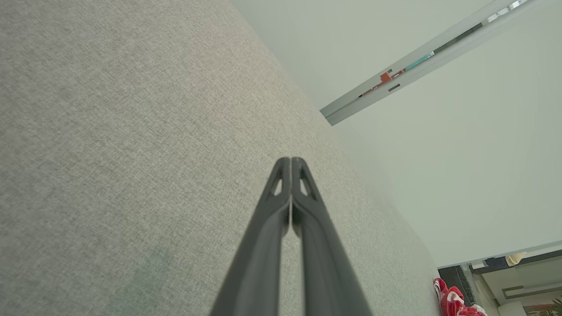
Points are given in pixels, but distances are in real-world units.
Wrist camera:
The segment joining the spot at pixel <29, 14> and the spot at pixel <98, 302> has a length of 184 mm.
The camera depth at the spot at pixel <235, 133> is 238 mm.
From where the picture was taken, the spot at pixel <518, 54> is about 588 mm away.
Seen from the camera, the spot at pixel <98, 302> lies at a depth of 123 mm.
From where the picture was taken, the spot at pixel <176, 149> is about 184 mm away.
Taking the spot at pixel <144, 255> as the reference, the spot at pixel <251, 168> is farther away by 90 mm.
